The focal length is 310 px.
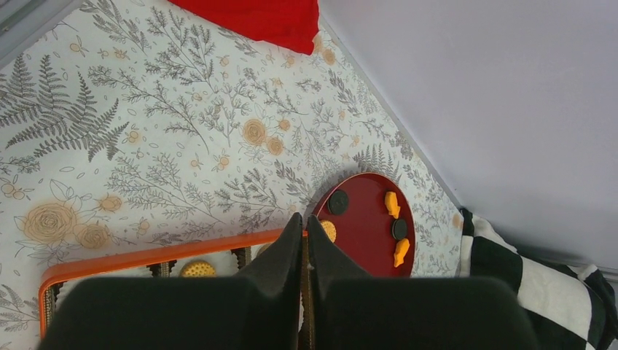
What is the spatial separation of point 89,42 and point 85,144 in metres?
0.113

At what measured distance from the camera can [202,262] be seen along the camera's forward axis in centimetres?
40.6

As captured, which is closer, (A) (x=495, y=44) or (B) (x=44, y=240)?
(B) (x=44, y=240)

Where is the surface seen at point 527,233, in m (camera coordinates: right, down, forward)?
(0.602, 0.153, 0.859)

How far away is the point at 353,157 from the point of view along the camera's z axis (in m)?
0.602

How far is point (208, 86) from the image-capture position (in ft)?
1.403

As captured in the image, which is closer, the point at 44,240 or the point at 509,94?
the point at 44,240

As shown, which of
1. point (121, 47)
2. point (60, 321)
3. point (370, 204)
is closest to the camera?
point (60, 321)

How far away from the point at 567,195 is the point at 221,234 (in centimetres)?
70.4

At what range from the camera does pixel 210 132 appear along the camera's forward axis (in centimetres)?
42.9

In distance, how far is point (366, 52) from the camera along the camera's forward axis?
586mm

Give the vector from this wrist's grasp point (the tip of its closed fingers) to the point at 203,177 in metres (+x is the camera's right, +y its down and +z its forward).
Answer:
(-0.142, -0.020, 0.274)

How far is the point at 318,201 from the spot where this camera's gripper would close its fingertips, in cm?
39.8

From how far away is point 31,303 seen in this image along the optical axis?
1.029 ft

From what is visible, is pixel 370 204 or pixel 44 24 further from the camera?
pixel 370 204

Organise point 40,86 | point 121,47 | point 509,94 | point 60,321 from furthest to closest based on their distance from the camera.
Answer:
1. point 509,94
2. point 121,47
3. point 40,86
4. point 60,321

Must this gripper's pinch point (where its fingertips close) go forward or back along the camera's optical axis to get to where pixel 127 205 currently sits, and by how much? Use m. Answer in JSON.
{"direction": "forward", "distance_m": 0.217}

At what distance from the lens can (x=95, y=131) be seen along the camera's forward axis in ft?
1.137

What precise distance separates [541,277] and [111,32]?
0.977 m

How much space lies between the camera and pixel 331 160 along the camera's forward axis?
568mm

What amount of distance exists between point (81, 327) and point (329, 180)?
0.537m

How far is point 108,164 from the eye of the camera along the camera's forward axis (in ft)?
1.165

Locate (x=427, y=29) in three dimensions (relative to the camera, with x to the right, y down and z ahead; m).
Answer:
(0.184, -0.234, 0.489)

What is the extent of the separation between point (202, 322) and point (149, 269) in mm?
384

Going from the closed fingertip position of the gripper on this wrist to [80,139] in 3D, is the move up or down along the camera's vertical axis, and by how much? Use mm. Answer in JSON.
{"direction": "up", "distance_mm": 61}

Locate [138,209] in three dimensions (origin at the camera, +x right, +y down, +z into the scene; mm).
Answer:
(-207, 37, 373)

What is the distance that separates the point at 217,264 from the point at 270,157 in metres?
0.174
